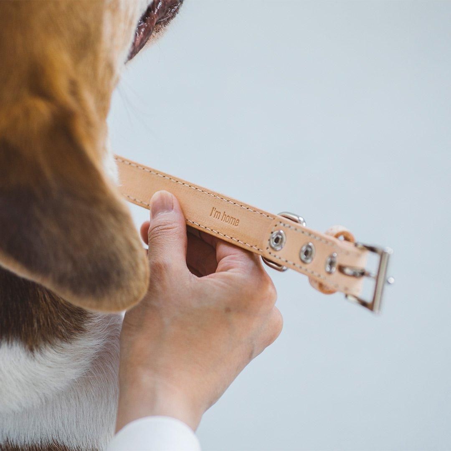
How far is the leather keeper loop near 336,234 from where the picture was taken?
46.7 cm

How far into the scene is the d-ring near 294,220, counting from the camera?
47.8 cm

Estimate the camera's range to pixel 120,0.
47.1 cm

Need depth of the metal buckle near 375,276 from the camera.
44.2 cm

